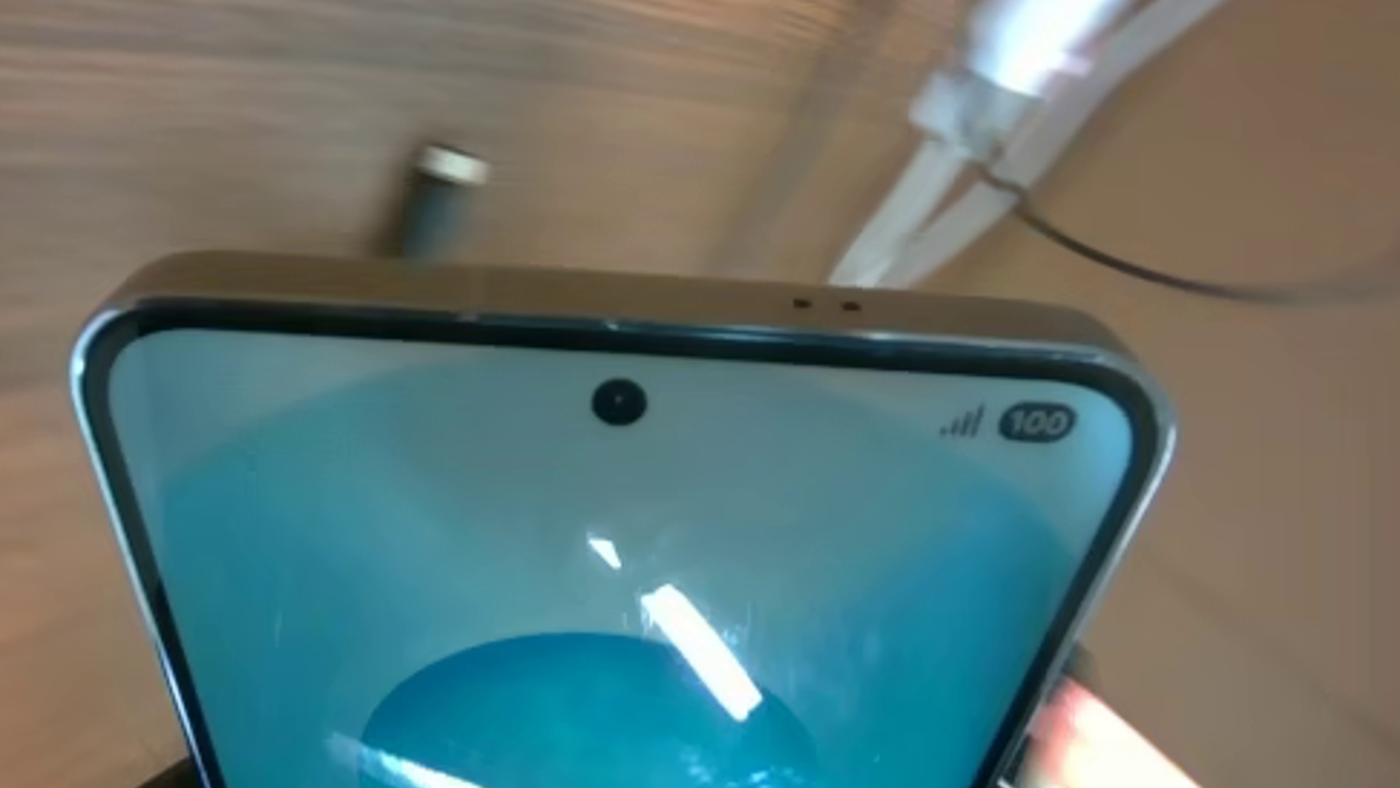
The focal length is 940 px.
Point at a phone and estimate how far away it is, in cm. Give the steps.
Location: (622, 556)
Edges: (146, 615), (1056, 664)
Apparent span = √((1056 - 146)² + (664 - 615)²) = 911 px
Real span ≈ 6.9 cm
Depth = focal length × real span / apparent span = 940 × 6.9 / 911 = 7.1 cm
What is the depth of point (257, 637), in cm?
7.1
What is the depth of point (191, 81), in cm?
14.3
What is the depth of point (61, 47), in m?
0.13
